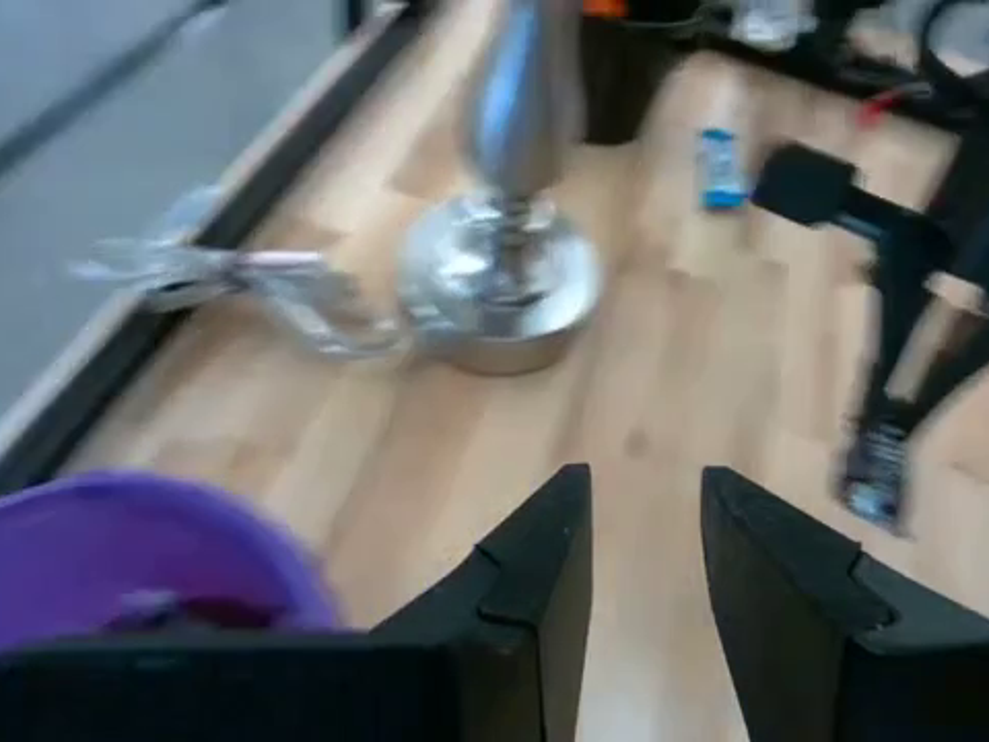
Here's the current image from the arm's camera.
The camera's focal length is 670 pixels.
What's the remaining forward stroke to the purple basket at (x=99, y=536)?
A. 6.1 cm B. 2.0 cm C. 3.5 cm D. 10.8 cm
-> D
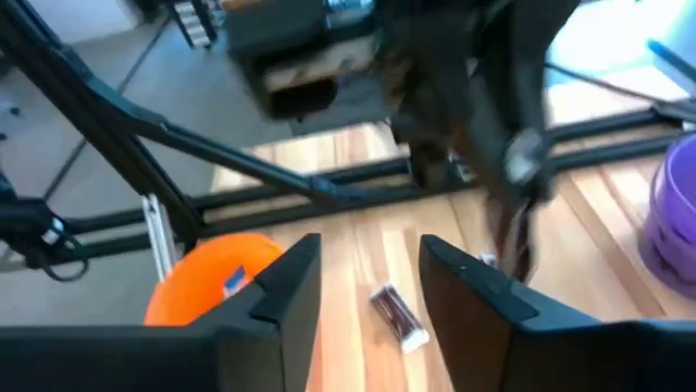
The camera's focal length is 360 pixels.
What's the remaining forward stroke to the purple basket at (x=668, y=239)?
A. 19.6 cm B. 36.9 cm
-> A
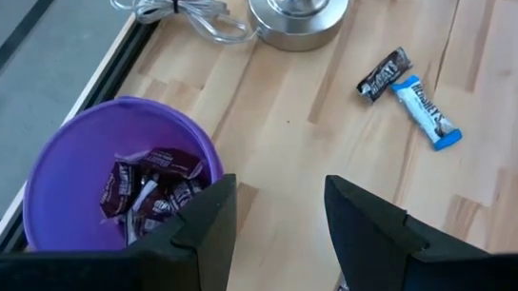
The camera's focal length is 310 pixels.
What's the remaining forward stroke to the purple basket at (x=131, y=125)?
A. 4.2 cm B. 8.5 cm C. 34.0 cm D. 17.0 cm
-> D
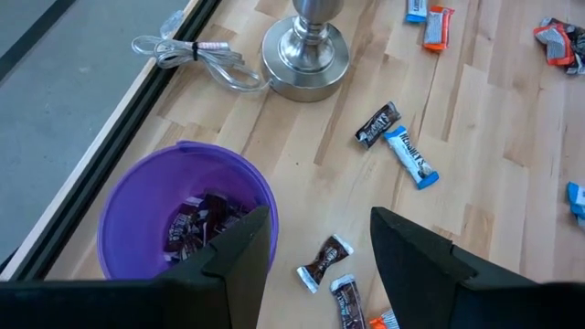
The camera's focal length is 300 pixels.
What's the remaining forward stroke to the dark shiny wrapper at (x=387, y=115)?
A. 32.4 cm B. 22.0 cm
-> A
